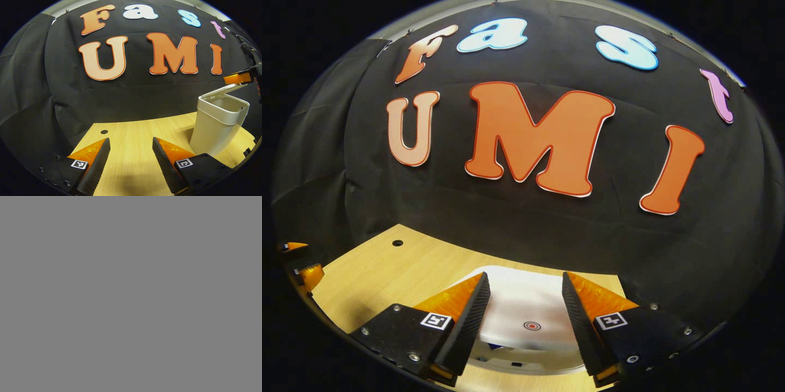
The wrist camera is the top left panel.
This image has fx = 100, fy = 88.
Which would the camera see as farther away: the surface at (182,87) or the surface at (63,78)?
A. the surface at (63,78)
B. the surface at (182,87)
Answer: B
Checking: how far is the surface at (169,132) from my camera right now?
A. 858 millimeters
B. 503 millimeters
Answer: B
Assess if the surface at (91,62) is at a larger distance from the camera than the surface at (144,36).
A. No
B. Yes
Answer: B
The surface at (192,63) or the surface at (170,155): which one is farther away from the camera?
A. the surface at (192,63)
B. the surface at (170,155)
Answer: A
